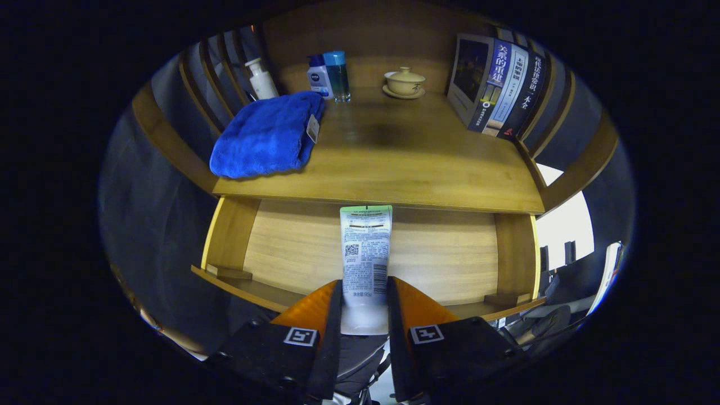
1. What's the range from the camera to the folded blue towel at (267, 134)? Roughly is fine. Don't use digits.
Twenty-two centimetres
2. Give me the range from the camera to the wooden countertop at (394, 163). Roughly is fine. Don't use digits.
Twenty-four centimetres
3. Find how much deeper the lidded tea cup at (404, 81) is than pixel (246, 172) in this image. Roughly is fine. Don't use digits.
Four centimetres
